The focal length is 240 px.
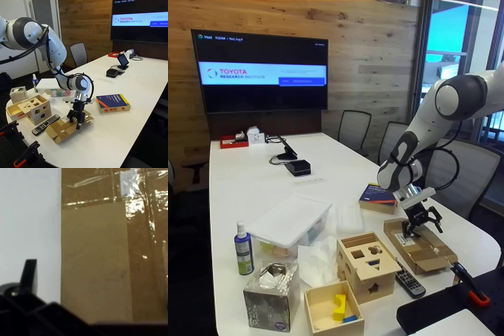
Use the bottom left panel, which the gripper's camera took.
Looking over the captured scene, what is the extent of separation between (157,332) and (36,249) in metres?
0.16

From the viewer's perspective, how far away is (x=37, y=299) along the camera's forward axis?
4.28 inches

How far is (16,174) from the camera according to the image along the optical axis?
270 millimetres

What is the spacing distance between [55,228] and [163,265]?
10.7cm

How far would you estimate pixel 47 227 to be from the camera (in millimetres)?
241

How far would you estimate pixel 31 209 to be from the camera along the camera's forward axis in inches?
9.92

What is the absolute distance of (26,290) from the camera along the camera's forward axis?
117 millimetres

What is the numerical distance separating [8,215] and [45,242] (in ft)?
0.19

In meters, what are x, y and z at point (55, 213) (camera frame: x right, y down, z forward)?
(-0.029, -0.040, 0.242)

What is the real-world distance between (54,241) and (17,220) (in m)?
0.05

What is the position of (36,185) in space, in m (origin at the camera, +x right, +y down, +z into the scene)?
(-0.052, -0.073, 0.257)

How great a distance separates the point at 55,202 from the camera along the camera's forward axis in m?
0.24

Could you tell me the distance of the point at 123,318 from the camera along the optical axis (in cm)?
17.8

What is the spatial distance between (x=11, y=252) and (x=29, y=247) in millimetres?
22

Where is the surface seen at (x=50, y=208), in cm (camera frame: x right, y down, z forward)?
(-3.5, -4.4, 24.5)

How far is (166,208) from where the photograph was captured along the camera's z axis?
7.56 inches

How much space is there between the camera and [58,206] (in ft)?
0.80
